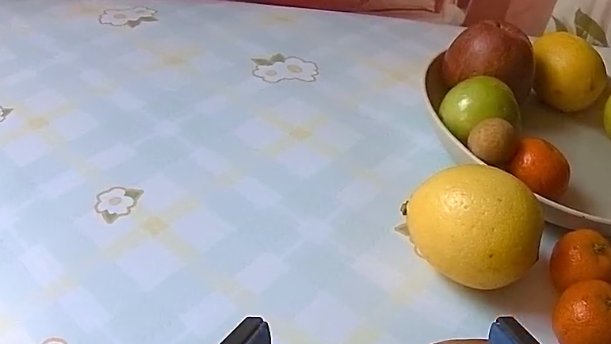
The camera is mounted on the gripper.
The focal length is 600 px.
> To slide the red apple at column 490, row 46 toward the centre of the photo, which side of it should you push on, right or left?
Right.
> A card covers exactly one half of the image, left or right. Which half must it be if the red apple is hidden?
Right.
